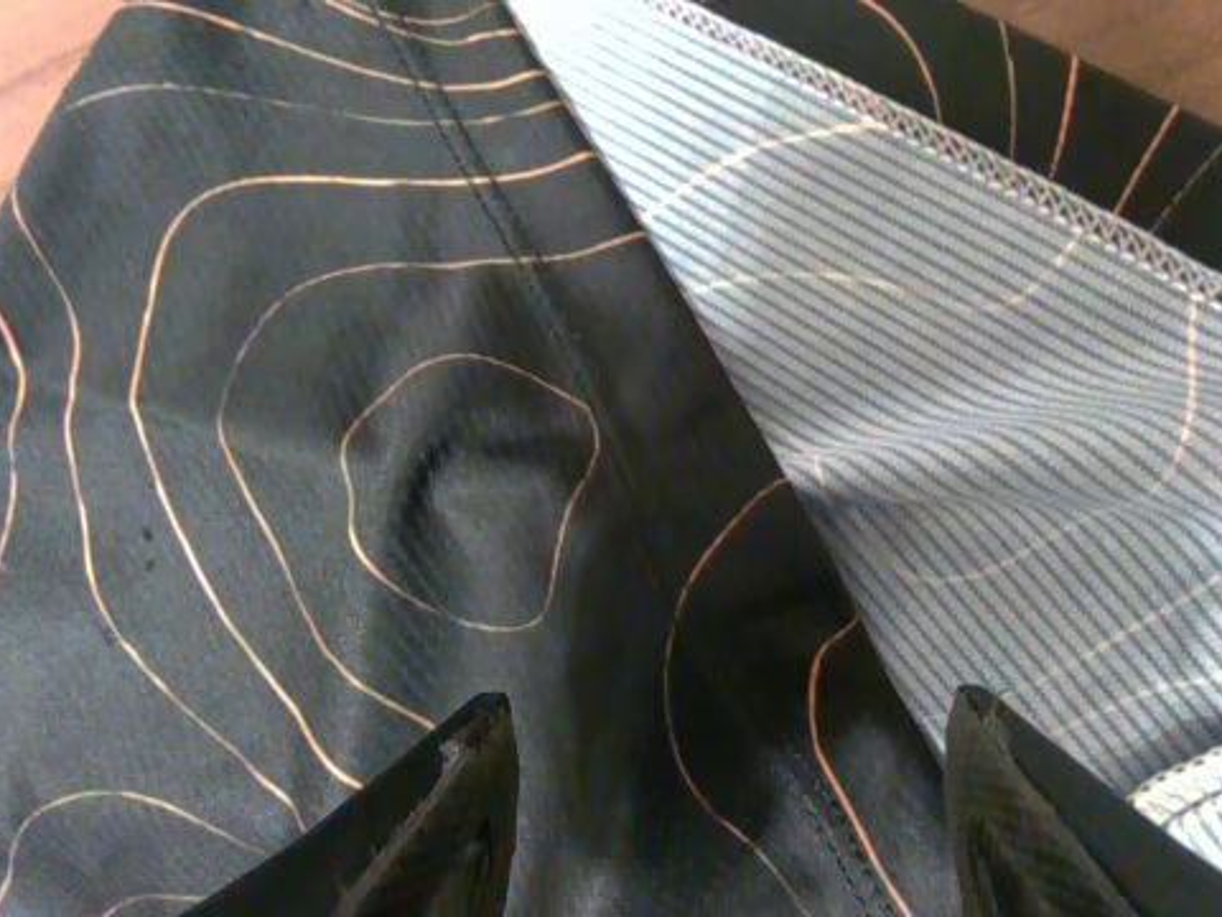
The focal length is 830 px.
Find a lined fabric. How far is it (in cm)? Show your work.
Position in the image: (1136, 497)
Endpoints: (864, 616), (1073, 200)
Size in the image = √((1073 − 864)² + (616 − 200)²) = 466 px
Actual size ≈ 6.3 cm
Distance from the camera = focal length × actual size ÷ size in the image = 830 × 6.3 ÷ 466 = 11.2 cm
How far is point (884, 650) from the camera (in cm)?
11.8
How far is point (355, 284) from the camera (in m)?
0.143
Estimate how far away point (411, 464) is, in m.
0.136
